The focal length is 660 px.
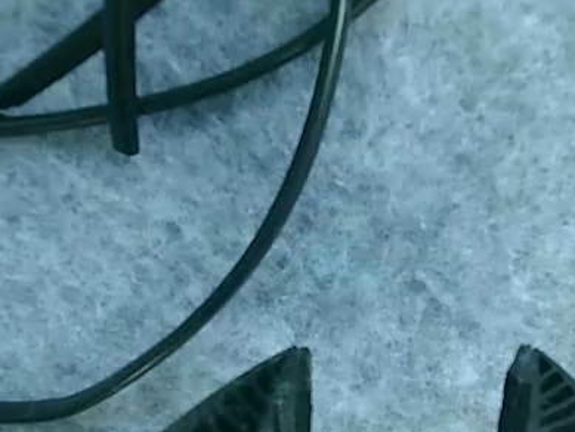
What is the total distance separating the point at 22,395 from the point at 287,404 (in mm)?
62

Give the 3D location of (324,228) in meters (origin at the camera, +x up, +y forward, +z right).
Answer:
(-0.003, 0.134, 0.007)

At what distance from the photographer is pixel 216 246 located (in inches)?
5.34

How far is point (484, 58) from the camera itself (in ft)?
0.426

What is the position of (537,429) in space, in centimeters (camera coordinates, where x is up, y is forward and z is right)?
(-3.1, 9.3, 3.6)

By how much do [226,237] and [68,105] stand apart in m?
0.039

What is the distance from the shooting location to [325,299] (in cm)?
13.5

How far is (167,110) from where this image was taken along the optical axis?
0.442ft

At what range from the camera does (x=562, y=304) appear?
0.131 m

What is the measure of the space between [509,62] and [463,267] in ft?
0.136

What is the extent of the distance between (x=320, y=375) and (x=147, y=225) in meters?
0.046

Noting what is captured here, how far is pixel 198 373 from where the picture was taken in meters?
0.137

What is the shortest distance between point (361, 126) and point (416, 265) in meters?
0.030

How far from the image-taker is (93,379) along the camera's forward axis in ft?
0.455

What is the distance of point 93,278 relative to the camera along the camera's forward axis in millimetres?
138

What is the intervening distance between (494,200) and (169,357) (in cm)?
7.3

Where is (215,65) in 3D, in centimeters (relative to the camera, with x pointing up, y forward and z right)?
(2.9, 13.4, -1.4)

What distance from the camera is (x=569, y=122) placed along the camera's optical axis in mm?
129
